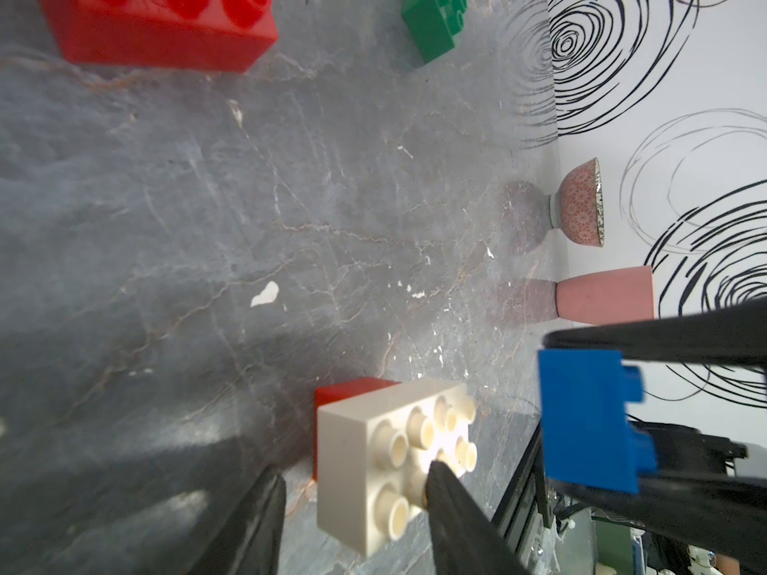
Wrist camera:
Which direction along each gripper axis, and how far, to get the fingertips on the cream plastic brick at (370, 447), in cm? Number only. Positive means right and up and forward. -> (0.5, 1.7, -0.6)
